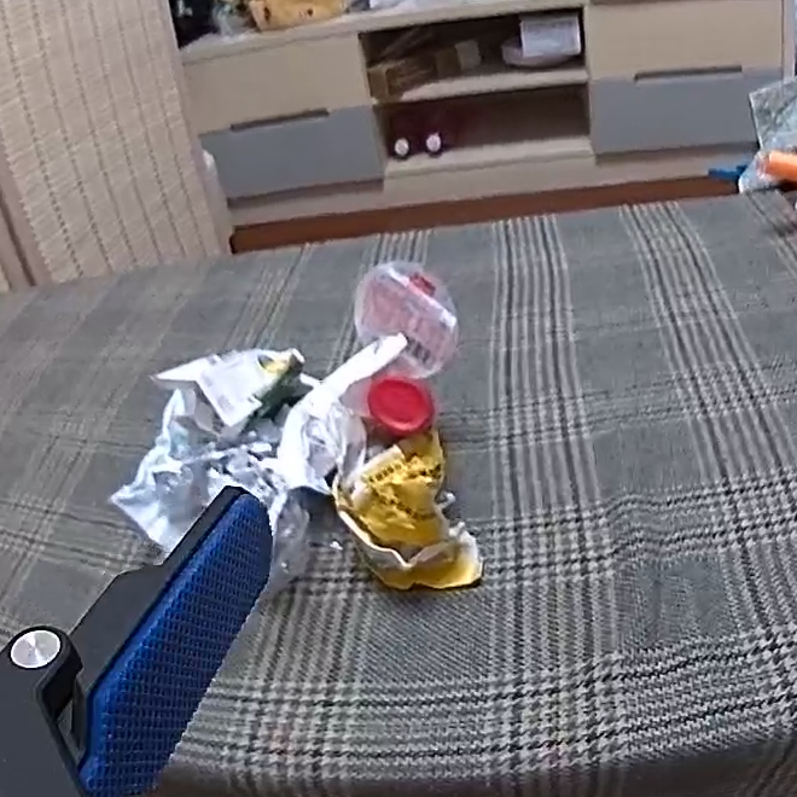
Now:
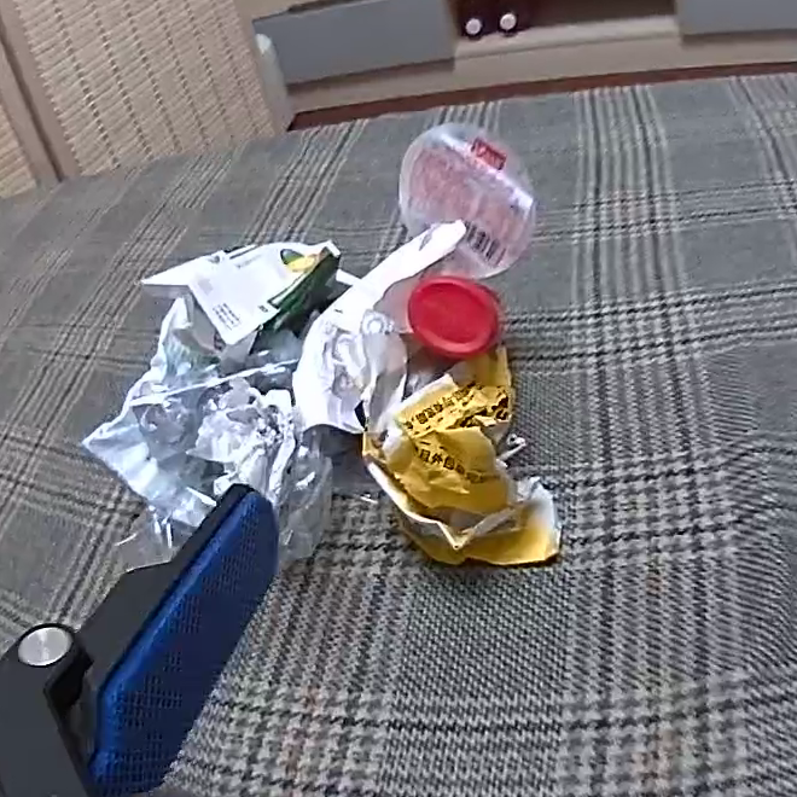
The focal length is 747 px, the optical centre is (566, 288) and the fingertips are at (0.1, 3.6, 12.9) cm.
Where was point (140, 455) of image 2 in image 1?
[155, 512]
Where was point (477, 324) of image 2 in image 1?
[418, 410]
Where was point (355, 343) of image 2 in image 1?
[328, 424]
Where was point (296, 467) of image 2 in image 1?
[285, 517]
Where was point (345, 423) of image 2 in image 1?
[319, 486]
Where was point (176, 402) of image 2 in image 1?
[186, 470]
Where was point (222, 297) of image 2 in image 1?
[220, 391]
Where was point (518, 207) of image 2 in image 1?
[445, 325]
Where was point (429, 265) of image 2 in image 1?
[379, 368]
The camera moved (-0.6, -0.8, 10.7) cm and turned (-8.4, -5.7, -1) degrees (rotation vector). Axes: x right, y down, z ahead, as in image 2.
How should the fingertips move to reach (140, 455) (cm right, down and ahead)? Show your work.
In image 1: (155, 512)
Lens distortion: too large to triangulate
Estimated depth ≈ 28.1 cm
Right of the camera ≈ -18.5 cm
Down from the camera ≈ 7.3 cm
From the fingertips = (right, down, depth) - fingertips = (-18.5, 7.3, 28.1) - (0.1, 3.6, 12.9) = (-18.6, 3.7, 15.2) cm
Between the fingers? no
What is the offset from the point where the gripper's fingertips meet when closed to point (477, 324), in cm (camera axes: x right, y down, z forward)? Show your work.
In image 1: (418, 410)
Lens distortion: too large to triangulate
Estimated depth ≈ 26.9 cm
Right of the camera = (x - centre x) · depth / focal length = (477 - 566) · 26.9 / 747 = -3.2 cm
Down from the camera = (y - centre y) · depth / focal length = (324 - 288) · 26.9 / 747 = 1.3 cm
From the fingertips = (right, down, depth) - fingertips = (-3.2, 1.3, 26.9) - (0.1, 3.6, 12.9) = (-3.3, -2.3, 14.0) cm
Between the fingers? no
